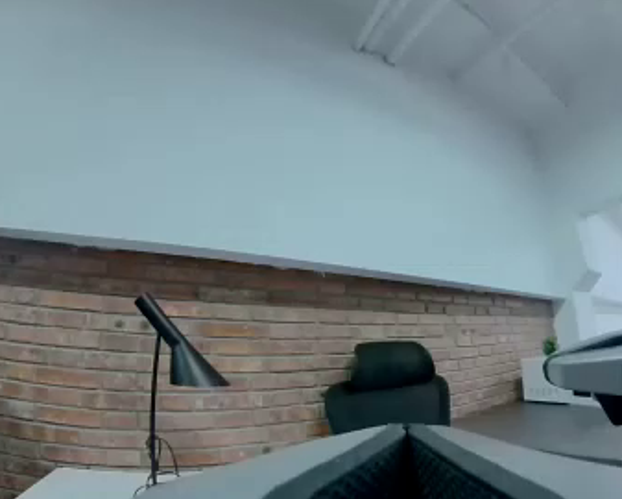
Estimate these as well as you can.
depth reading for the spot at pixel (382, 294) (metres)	1.15
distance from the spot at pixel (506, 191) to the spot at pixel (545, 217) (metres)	0.52
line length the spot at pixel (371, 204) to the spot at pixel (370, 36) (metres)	1.11
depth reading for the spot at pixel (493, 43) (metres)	1.46
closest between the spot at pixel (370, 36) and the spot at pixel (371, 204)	spot at pixel (371, 204)
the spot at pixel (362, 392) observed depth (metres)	0.90
